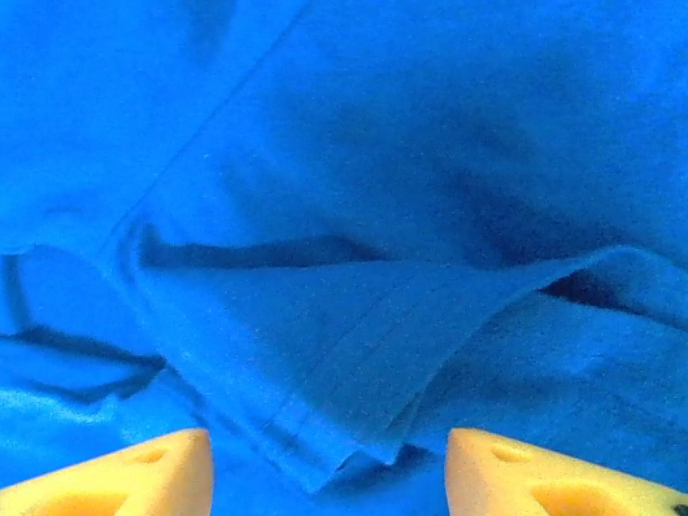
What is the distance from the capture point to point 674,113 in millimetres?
117

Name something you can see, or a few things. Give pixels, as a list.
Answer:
- hem (339,399)

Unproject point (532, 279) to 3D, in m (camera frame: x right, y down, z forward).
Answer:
(0.041, 0.005, 0.113)

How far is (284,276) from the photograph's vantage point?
135 millimetres

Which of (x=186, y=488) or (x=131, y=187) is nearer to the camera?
(x=186, y=488)

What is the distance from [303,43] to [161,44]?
1.85 inches

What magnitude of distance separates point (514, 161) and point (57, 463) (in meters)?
0.187

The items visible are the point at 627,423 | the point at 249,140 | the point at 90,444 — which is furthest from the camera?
the point at 90,444

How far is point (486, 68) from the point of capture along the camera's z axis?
129 mm

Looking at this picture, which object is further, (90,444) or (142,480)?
(90,444)

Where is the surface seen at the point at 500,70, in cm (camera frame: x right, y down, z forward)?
(3.9, -4.7, 12.8)

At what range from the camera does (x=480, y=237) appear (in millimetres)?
133

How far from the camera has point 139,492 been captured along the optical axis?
0.220 feet

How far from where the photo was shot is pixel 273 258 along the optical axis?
0.150m

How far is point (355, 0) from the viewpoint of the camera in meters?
0.138

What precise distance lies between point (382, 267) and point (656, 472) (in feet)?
0.246

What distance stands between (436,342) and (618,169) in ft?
0.193

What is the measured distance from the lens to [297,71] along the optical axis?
14.5cm
